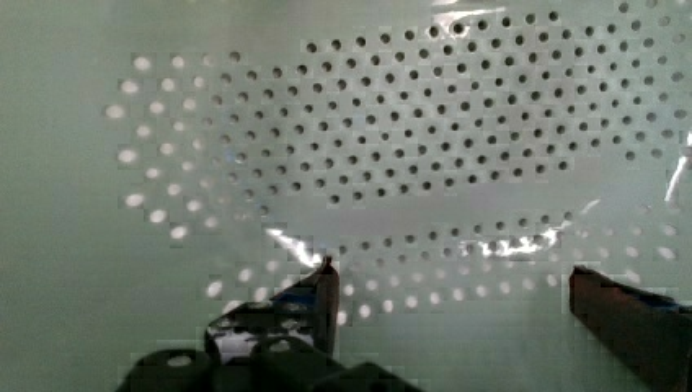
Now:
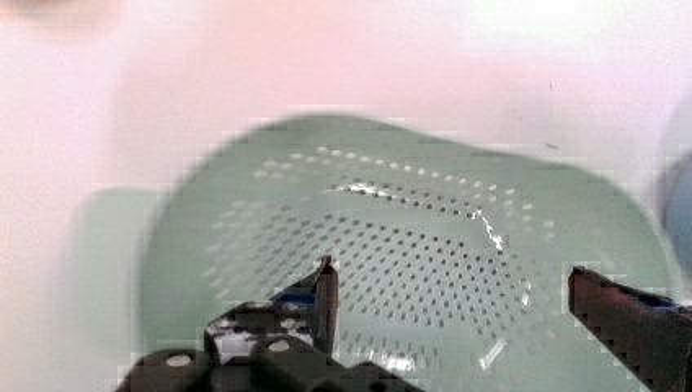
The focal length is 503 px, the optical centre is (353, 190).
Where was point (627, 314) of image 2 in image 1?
on the gripper
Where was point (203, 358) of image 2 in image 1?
on the gripper
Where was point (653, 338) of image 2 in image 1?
on the gripper
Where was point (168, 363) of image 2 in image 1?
on the gripper
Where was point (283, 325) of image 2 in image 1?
on the gripper
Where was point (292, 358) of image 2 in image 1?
on the gripper
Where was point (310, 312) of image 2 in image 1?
on the gripper
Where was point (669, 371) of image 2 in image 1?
on the gripper
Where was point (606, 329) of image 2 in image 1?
on the gripper
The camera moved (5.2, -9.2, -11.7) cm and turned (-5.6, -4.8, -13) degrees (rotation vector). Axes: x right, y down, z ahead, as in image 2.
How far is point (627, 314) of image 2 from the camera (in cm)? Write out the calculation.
Match in image 1: it moves with the camera, so can't triangulate
Estimated depth: about 13.9 cm
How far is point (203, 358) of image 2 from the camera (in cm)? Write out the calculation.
Match in image 1: it moves with the camera, so can't triangulate
Estimated depth: about 9.8 cm
